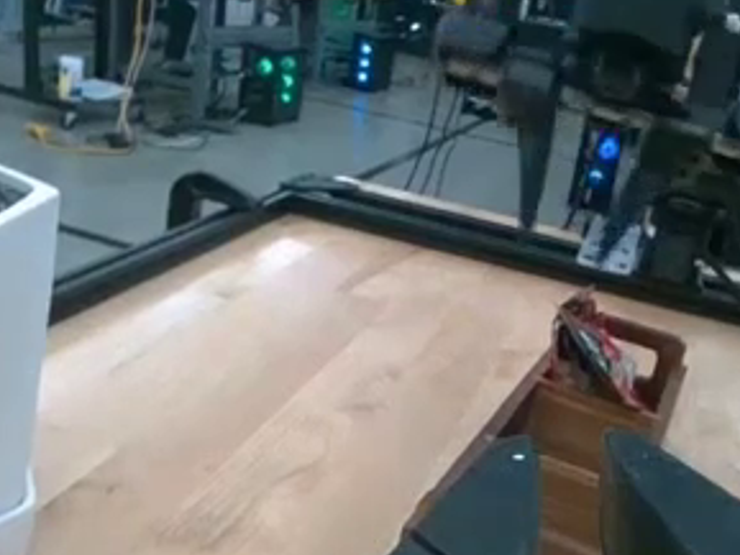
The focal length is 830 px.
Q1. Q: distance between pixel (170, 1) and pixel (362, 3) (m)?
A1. 0.95

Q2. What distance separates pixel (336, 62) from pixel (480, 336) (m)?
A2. 4.07

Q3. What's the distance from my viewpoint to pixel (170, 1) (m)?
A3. 4.12

